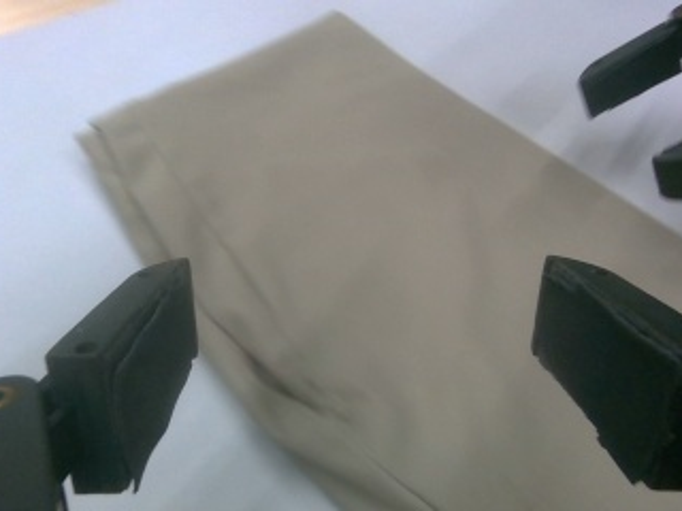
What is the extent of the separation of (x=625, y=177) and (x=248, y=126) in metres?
0.190

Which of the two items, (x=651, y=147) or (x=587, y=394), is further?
(x=651, y=147)

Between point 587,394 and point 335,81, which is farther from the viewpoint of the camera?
point 335,81

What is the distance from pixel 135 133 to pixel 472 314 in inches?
6.67

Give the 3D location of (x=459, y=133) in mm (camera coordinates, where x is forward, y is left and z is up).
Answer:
(241, -60, 63)

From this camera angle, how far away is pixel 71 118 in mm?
215

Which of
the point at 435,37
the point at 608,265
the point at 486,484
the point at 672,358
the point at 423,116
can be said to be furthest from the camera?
the point at 435,37

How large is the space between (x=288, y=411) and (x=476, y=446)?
62 mm

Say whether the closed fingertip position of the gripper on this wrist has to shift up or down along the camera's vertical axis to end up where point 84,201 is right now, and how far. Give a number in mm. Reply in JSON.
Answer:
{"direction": "up", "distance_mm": 30}

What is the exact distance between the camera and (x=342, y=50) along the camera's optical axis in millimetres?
273

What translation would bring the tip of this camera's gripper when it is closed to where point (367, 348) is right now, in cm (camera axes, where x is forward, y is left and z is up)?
(5.3, -0.5, -2.6)

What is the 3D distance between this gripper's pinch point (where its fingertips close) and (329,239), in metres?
0.080

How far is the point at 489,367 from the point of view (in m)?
0.168

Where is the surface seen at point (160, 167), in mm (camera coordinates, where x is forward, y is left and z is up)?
(201, 80, 39)

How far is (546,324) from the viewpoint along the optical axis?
0.097 meters

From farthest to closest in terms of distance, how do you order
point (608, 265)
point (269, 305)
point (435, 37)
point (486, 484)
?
point (435, 37)
point (608, 265)
point (269, 305)
point (486, 484)

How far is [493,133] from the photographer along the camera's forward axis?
0.805ft

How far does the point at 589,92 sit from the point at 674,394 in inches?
7.39

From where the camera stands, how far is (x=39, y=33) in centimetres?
25.4

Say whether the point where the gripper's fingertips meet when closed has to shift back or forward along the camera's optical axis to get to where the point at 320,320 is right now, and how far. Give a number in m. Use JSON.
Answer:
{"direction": "forward", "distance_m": 0.057}

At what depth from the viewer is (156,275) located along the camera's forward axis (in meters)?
0.089

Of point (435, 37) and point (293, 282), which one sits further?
point (435, 37)

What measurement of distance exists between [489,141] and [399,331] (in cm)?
12.3

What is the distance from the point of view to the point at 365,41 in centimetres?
28.0

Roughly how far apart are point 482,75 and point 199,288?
0.209 m

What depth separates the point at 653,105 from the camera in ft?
0.920

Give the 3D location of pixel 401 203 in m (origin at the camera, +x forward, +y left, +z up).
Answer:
(0.208, -0.027, 0.023)
